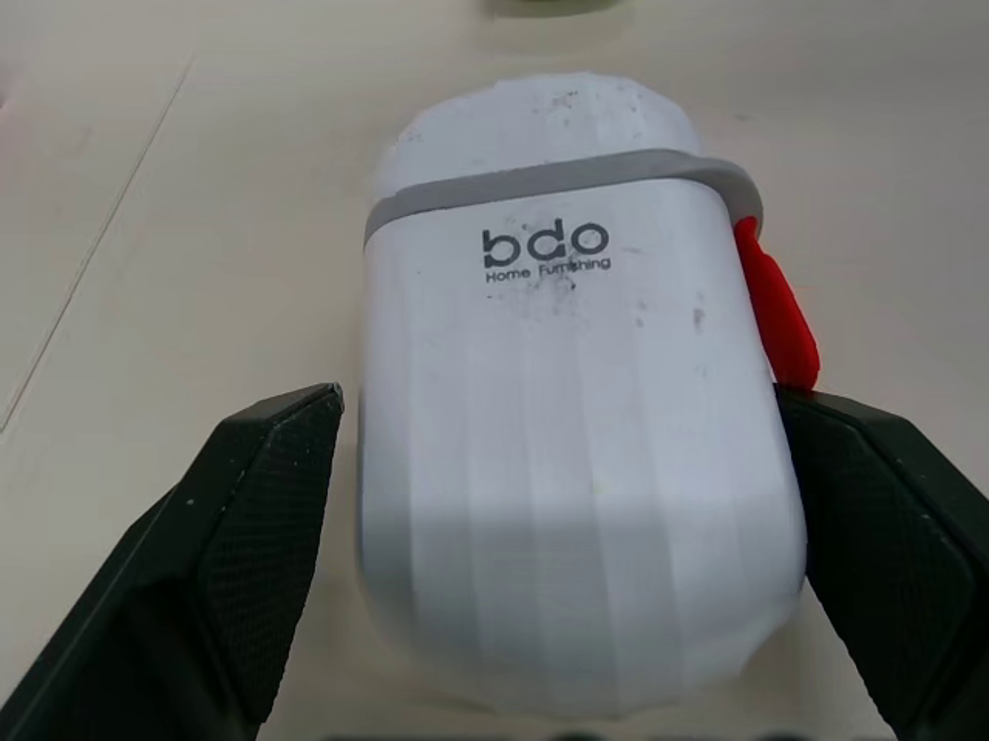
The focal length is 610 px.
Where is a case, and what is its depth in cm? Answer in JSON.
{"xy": [572, 465], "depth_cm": 7.3}
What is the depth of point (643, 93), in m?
0.106
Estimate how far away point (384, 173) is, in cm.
10.5
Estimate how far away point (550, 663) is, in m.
0.069
